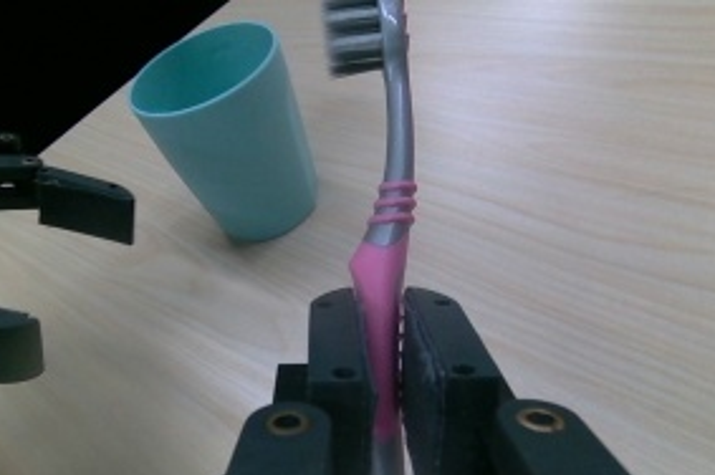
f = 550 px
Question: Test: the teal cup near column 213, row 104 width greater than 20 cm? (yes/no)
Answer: no

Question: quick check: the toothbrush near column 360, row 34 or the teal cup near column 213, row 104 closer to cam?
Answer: the toothbrush

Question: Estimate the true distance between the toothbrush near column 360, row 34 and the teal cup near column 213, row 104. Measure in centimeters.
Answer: 16.9 cm

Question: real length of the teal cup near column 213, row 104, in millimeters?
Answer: 127 mm

